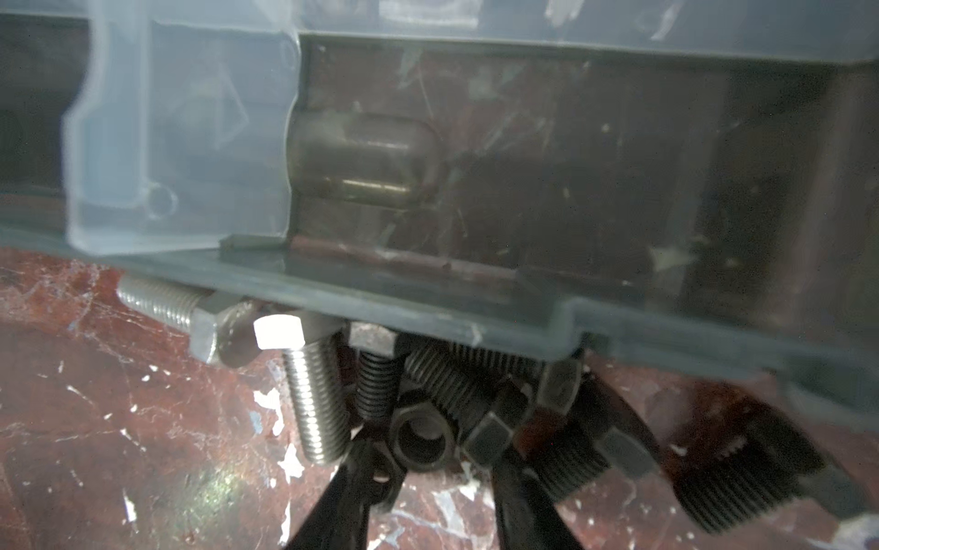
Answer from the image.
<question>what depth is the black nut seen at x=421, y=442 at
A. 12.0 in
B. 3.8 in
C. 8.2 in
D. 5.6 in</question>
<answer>B</answer>
